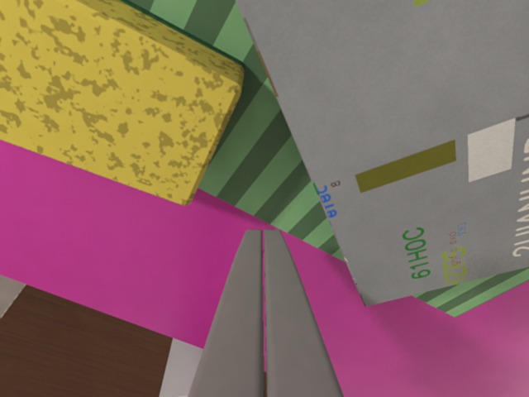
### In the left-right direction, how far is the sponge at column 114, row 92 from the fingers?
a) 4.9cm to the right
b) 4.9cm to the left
b) 4.9cm to the left

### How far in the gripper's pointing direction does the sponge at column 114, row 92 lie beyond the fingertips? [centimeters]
0.6cm

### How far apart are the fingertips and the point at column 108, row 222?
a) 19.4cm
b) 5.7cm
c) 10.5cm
c) 10.5cm

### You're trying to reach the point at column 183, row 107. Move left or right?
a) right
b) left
b) left

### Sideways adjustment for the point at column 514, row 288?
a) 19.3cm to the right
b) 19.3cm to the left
a) 19.3cm to the right

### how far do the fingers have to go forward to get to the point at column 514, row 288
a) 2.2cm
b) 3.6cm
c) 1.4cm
b) 3.6cm

